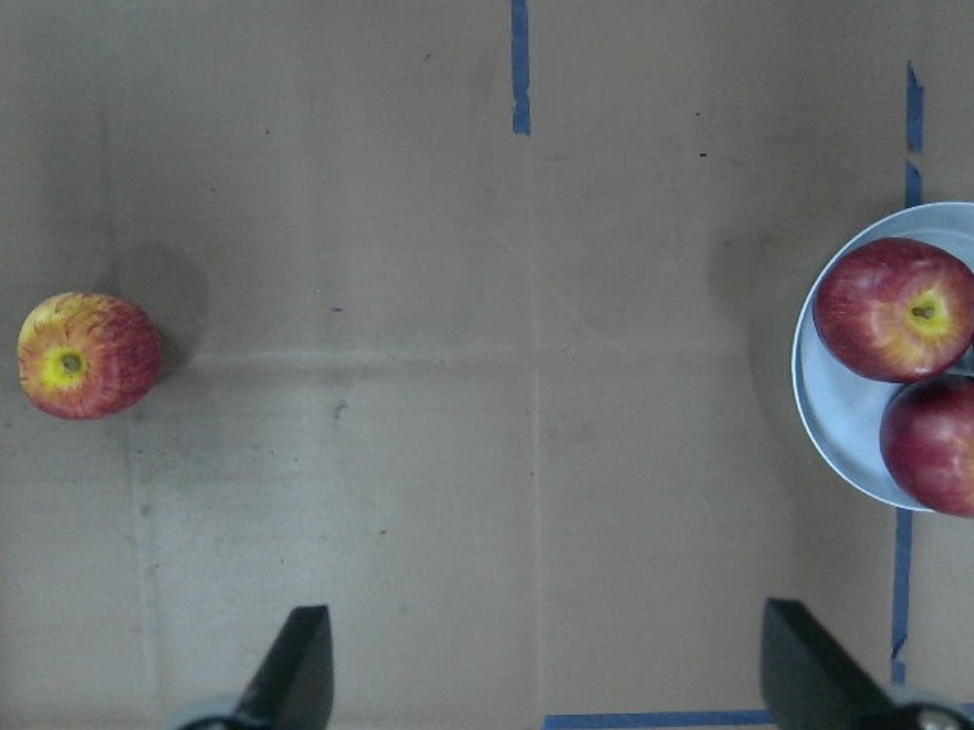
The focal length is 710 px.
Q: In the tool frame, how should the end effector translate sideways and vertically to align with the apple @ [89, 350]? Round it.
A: 0.23 m left, then 0.04 m up
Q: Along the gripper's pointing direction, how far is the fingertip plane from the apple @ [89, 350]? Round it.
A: 0.22 m
